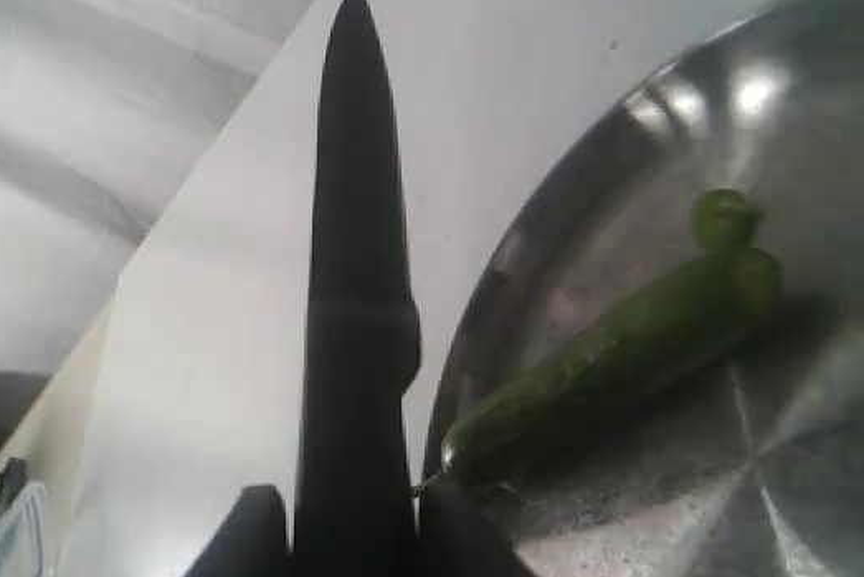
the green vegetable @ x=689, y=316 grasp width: 29 mm.
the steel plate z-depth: 232 mm.
